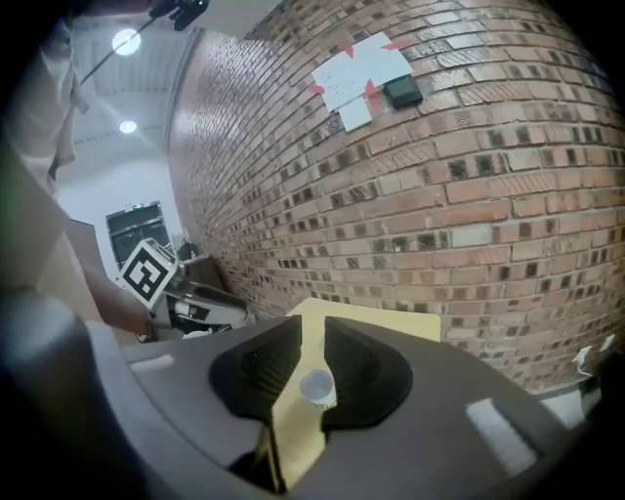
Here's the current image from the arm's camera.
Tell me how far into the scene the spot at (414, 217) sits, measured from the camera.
Approximately 36.8 centimetres.

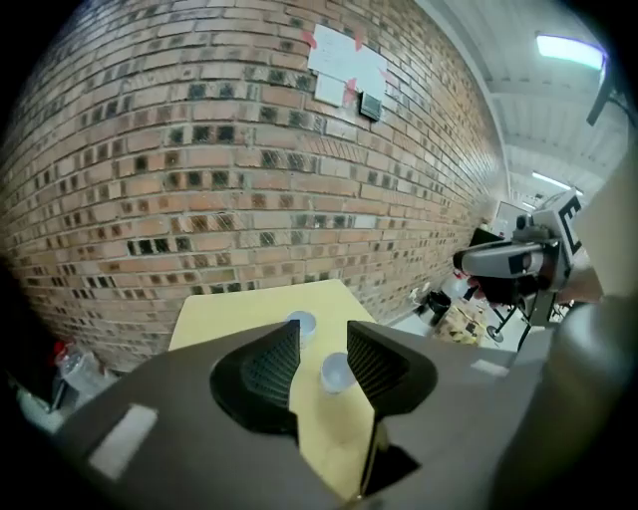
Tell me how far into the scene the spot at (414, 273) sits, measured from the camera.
Approximately 102.5 centimetres.

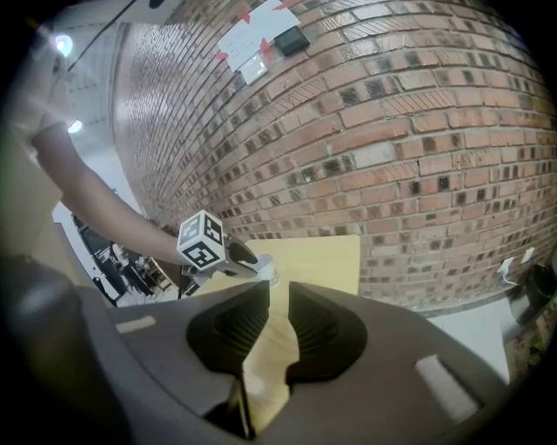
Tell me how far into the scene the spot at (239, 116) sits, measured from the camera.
Approximately 41.6 centimetres.

